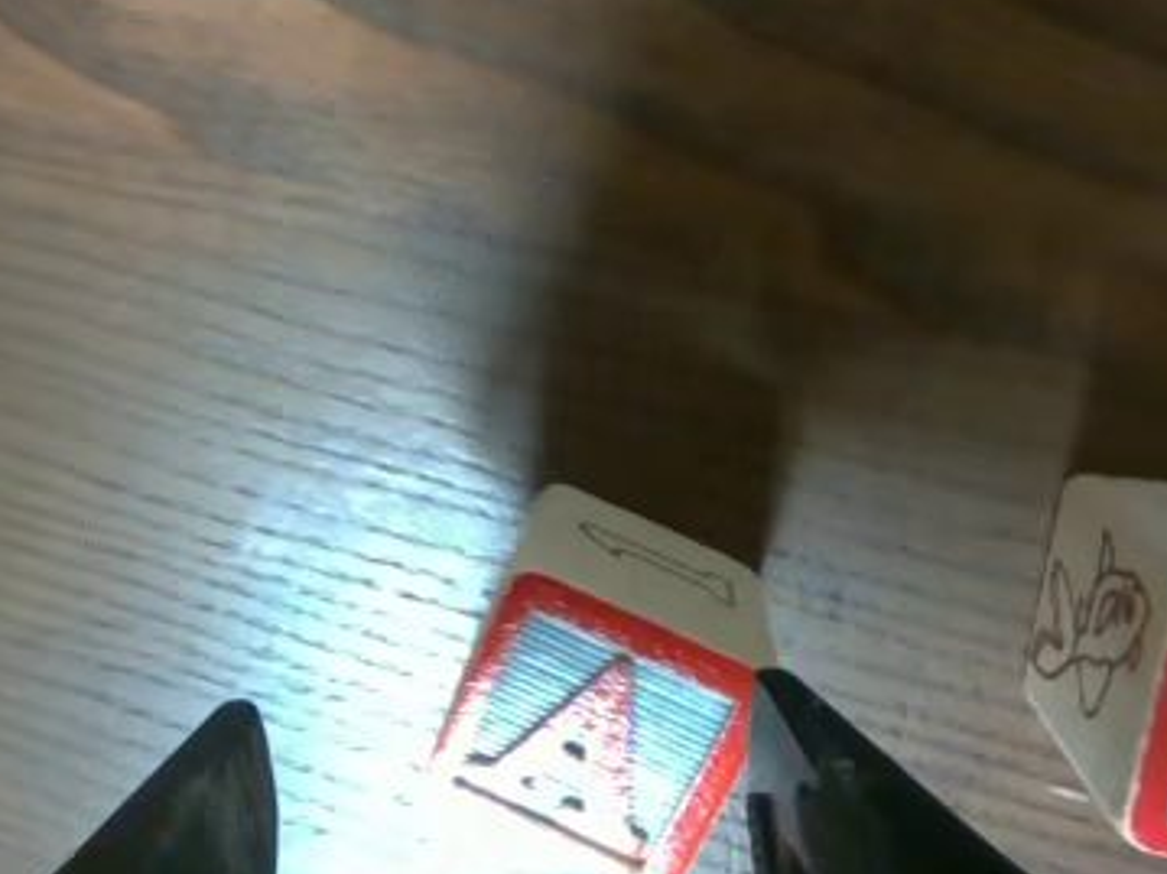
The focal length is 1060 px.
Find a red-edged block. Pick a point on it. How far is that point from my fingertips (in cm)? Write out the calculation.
Where the fingertips would meet: pixel (478, 785), depth ≈ 9.5 cm
Red-edged block: pixel (596, 732), depth ≈ 10.8 cm
Ahead = object depth - fingertip depth = 10.8 - 9.5 = 1.3 cm
Right of the fingertips ≈ 1.2 cm
Down from the fingertips ≈ -0.1 cm
Total distance = sqrt(ahead^2 + right^2 + down^2) = sqrt(1.3^2 + 1.2^2 + (-0.1)^2) = 1.8 cm
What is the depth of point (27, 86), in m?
0.14
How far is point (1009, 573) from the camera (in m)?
0.13
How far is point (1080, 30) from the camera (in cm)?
11.5
